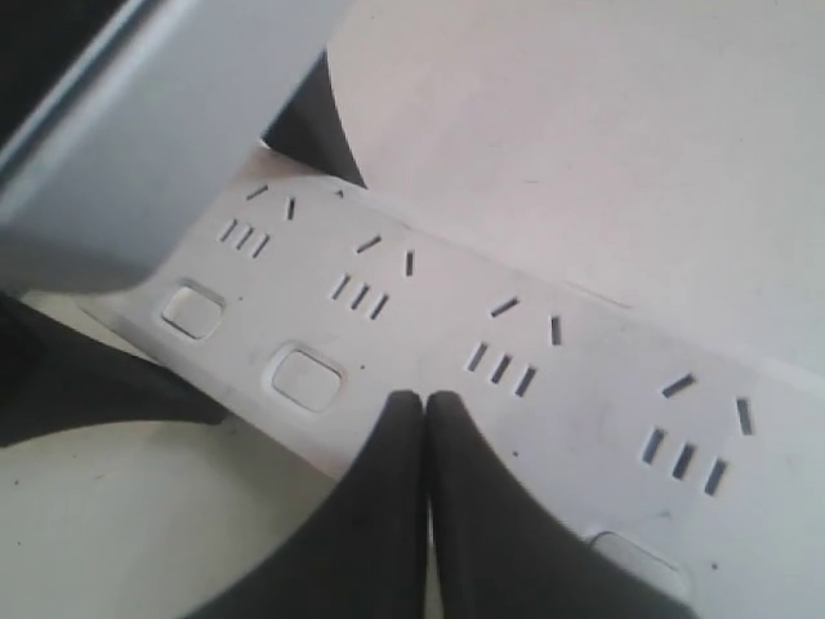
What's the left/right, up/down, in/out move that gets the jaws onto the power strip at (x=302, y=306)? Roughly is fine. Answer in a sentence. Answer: Getting the fingertips onto the power strip at (x=302, y=306) requires moving 0.03 m to the left, 0.01 m up and 0.04 m forward.
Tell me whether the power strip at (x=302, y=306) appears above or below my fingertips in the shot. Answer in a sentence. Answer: The power strip at (x=302, y=306) appears above the fingertips in the shot.
